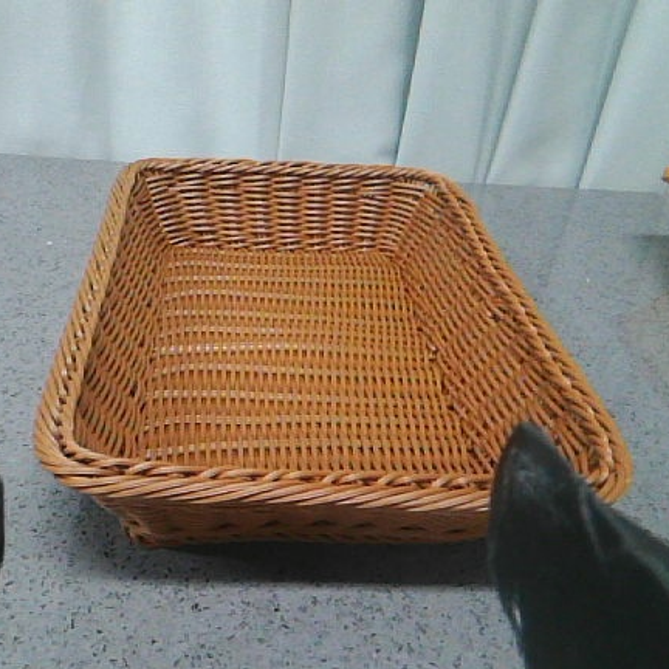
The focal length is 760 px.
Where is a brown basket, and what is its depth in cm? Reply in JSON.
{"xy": [307, 352], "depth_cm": 45.6}
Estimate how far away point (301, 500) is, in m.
0.279
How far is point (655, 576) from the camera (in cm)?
7.3
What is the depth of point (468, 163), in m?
0.748
